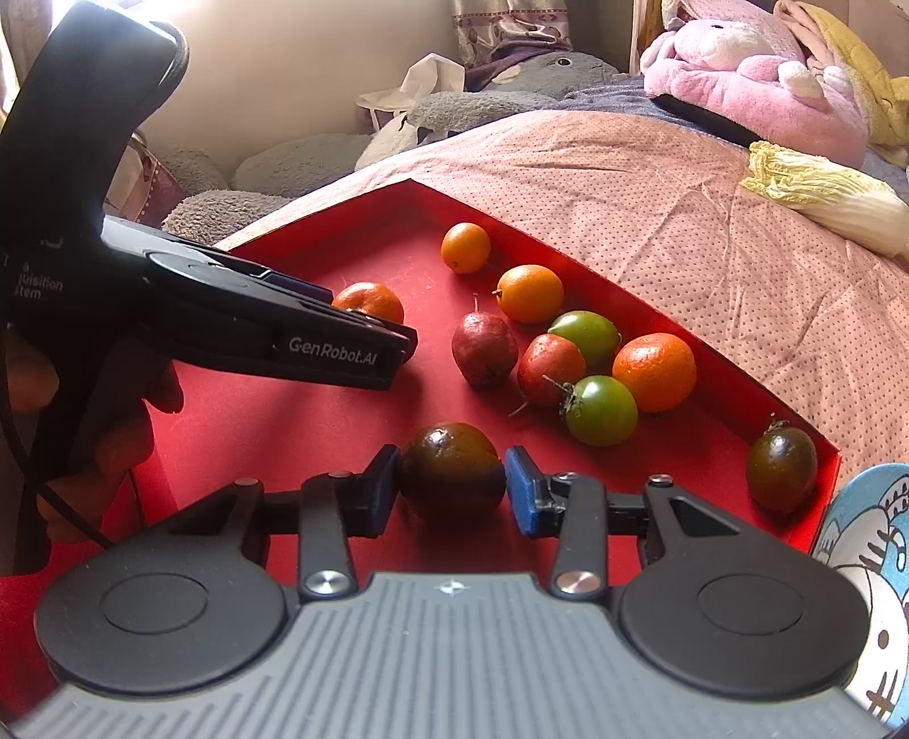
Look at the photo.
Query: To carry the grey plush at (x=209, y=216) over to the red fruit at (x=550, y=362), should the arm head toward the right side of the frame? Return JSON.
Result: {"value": "yes"}
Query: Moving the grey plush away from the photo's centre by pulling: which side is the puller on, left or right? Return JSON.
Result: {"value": "left"}
